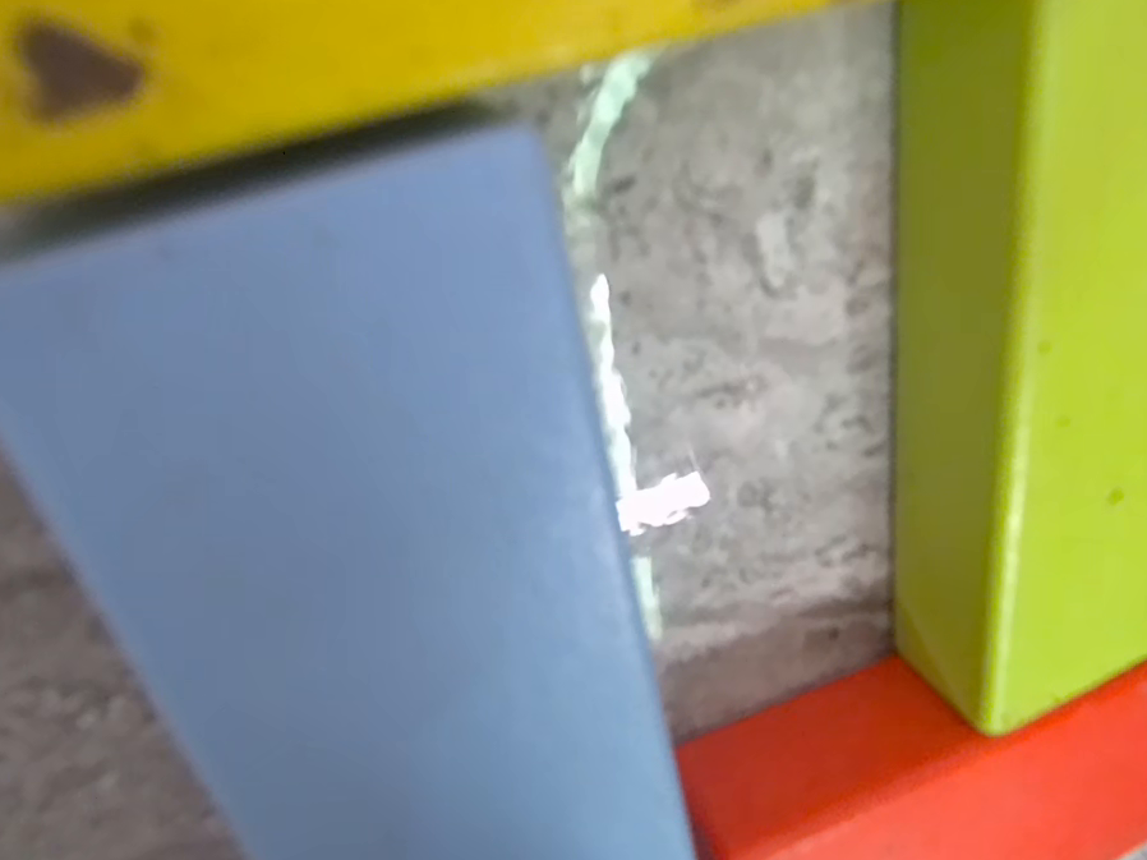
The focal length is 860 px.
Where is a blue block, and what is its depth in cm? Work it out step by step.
Pixel: (302, 569)
Opposite edges: (141, 681), (606, 440)
Size in the image = √((606 − 141)² + (681 − 440)²) = 524 px
Physical size ≈ 2.8 cm
Distance = focal length × physical size / size in the image = 860 × 2.8 / 524 = 4.6 cm
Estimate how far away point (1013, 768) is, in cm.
8.4
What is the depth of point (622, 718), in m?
0.061
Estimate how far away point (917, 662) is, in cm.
8.9
